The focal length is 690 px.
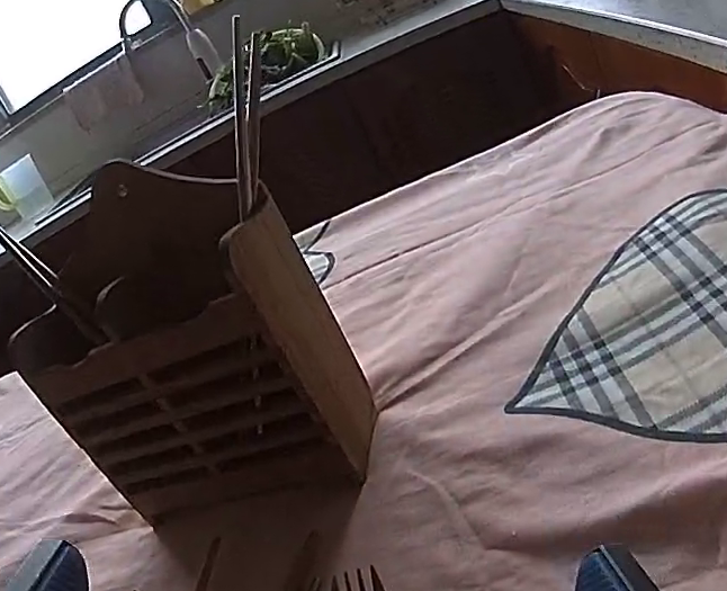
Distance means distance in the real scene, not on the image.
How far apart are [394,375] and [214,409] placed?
11.6 cm

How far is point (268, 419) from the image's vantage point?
323 millimetres

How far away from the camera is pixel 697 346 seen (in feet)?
0.98

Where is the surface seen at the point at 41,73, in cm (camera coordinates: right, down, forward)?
(-104.8, -75.5, 203.5)

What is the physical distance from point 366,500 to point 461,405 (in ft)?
0.23

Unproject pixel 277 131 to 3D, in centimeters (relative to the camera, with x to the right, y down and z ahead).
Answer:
(-17.4, -33.9, 139.3)

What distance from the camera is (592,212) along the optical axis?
45.9 centimetres

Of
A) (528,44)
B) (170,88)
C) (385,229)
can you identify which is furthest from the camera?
(170,88)

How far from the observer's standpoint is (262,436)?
13.05 inches

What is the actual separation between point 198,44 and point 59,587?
1806 millimetres

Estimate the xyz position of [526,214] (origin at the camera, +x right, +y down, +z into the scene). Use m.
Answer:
(0.120, -0.061, 0.501)

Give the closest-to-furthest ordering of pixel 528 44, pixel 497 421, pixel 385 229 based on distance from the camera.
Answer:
1. pixel 497 421
2. pixel 385 229
3. pixel 528 44

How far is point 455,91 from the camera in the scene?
1.36m

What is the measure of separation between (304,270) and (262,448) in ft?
0.30

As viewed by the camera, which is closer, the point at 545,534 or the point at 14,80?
the point at 545,534

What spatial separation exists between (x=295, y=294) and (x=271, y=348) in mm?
38

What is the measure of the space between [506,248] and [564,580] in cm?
27.4

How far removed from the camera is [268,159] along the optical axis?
1416 millimetres

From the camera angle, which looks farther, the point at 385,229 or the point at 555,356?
the point at 385,229

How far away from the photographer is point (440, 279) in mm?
472

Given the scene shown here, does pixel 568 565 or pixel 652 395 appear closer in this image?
pixel 568 565

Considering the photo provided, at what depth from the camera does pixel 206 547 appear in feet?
1.12

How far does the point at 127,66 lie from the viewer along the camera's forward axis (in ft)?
5.98
